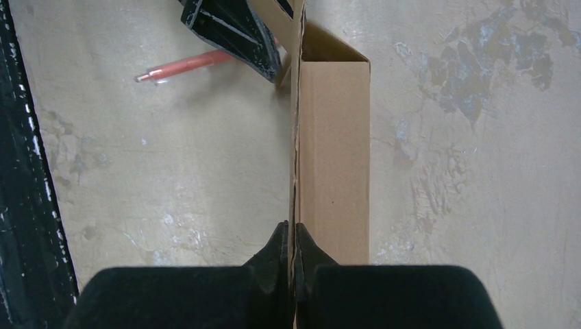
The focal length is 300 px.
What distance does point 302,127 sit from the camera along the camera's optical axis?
210 mm

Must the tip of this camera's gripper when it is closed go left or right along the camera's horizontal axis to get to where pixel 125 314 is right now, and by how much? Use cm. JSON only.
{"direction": "left", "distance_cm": 1.6}

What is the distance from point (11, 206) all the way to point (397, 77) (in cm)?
40.6

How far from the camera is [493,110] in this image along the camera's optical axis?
31.2 centimetres

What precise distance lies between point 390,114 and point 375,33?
8.4cm

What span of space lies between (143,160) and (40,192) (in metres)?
0.10

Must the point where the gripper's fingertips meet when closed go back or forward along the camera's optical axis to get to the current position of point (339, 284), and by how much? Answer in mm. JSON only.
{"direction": "back", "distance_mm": 112}

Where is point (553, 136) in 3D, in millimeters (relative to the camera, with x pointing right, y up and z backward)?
(278, 34, -316)

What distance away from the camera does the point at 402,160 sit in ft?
1.02

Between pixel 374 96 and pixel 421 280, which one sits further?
pixel 374 96

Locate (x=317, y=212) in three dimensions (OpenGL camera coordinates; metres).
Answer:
(0.016, -0.032, -0.215)

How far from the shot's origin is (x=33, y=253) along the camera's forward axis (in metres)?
0.29

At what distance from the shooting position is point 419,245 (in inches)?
12.41

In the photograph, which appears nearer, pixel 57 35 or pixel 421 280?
pixel 421 280

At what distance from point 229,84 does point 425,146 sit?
211mm

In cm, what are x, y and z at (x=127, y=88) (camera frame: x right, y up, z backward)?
(-16.7, 7.9, -29.2)

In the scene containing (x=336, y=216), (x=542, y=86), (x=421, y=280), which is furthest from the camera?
(x=542, y=86)

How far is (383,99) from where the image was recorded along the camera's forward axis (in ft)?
1.00

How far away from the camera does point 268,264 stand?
8.9cm

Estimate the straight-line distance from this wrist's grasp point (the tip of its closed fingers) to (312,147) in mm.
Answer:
83

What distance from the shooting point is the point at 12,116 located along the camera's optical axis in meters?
0.28

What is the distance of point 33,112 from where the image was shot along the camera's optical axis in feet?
0.95

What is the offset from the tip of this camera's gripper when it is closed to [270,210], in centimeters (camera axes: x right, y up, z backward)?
(-2.4, -0.8, -15.9)

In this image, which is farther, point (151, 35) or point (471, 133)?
point (471, 133)

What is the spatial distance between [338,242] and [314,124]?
3.44 inches

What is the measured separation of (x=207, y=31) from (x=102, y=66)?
13.7cm

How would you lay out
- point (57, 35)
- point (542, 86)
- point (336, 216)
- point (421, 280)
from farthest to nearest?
point (542, 86) → point (57, 35) → point (336, 216) → point (421, 280)
